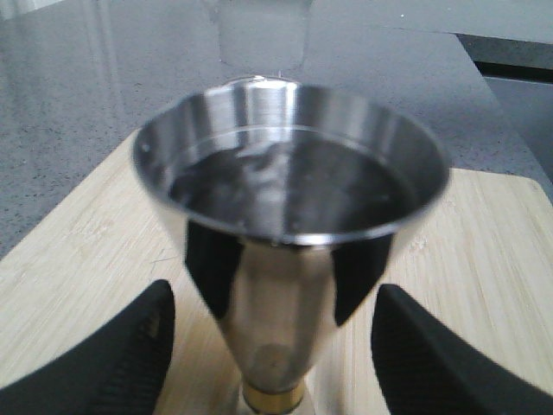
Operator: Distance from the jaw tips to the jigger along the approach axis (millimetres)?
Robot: 10 mm
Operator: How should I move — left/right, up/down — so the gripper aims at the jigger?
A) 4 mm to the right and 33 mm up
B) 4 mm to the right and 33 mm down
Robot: A) 4 mm to the right and 33 mm up
